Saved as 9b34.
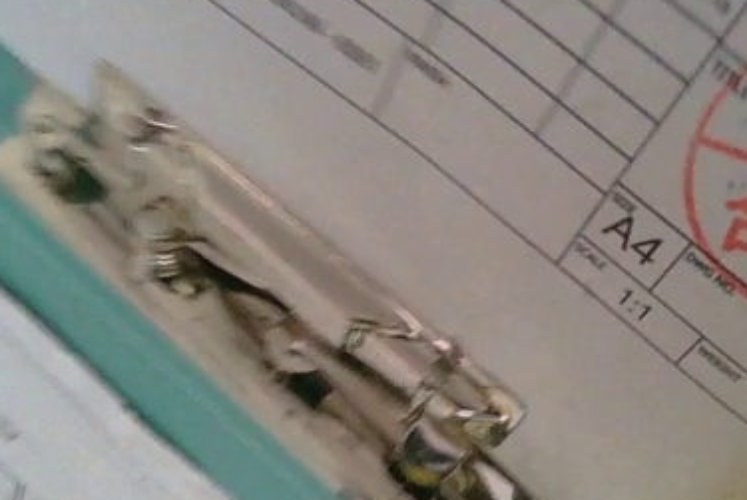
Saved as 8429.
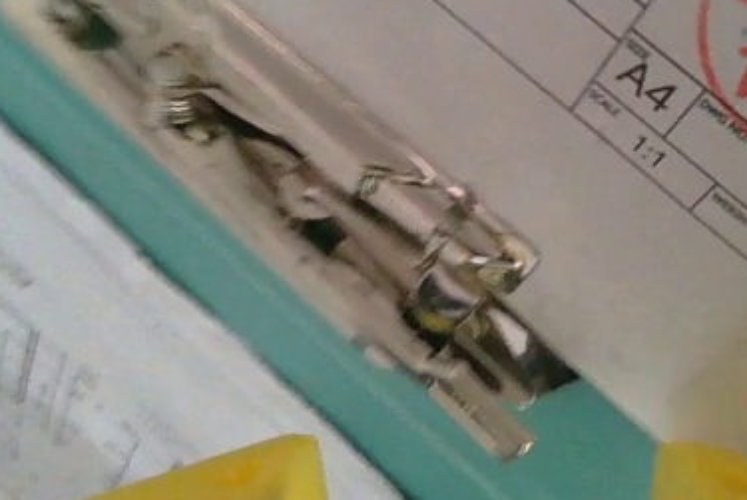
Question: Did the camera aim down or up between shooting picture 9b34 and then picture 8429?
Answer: down

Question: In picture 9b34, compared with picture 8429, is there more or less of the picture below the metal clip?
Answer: less

